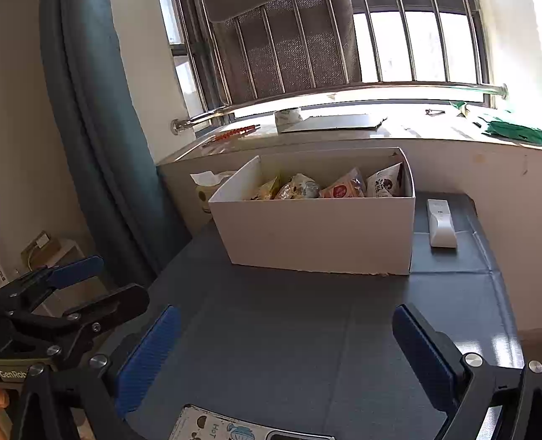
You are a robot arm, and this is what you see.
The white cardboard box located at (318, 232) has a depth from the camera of 328 mm.
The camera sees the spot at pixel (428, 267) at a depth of 313 mm.
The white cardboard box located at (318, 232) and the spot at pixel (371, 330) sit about 141 mm from each other.
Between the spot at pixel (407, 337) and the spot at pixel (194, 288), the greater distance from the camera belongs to the spot at pixel (194, 288).
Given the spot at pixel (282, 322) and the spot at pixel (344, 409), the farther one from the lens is the spot at pixel (282, 322).
